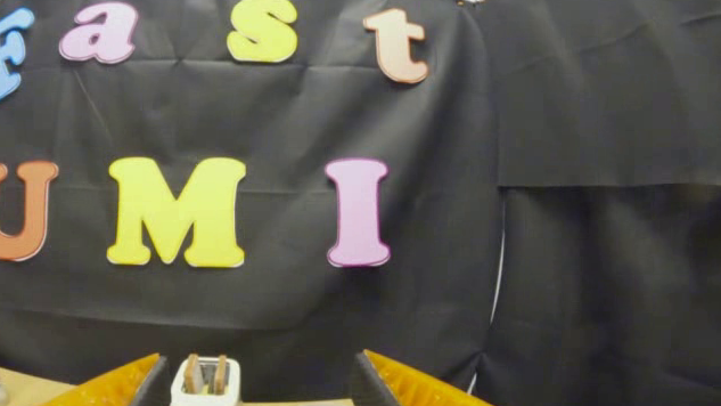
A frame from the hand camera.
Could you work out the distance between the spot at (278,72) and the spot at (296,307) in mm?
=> 701
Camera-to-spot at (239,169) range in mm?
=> 882
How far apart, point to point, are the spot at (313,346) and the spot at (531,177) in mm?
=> 787
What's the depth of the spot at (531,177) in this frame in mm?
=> 960
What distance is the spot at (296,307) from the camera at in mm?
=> 880
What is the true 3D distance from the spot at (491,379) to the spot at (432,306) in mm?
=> 355
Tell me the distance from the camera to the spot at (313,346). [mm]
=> 892
